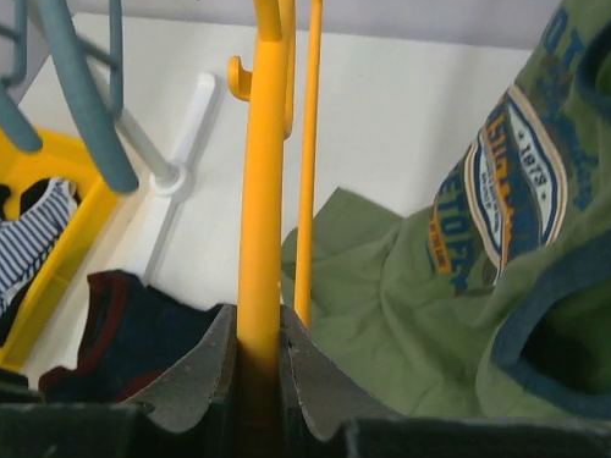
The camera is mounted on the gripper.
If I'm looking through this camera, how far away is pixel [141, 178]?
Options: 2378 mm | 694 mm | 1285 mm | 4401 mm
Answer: 694 mm
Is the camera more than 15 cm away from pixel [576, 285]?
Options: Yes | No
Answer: Yes
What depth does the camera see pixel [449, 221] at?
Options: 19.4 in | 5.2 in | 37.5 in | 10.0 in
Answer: 19.4 in
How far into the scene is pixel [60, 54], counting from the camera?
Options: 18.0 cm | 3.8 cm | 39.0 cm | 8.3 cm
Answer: 18.0 cm
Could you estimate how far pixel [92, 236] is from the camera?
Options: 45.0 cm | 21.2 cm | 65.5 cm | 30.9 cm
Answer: 65.5 cm
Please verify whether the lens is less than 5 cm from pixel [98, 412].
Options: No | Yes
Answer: Yes
